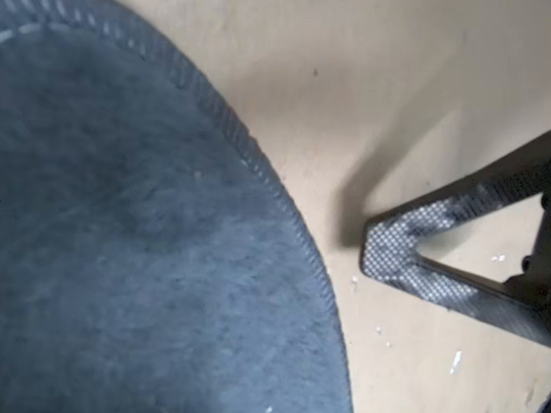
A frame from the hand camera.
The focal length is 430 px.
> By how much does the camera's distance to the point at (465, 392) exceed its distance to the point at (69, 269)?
0.139 metres.
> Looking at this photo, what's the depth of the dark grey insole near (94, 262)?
0.073 metres.
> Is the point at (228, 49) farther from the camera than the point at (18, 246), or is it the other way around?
The point at (228, 49).
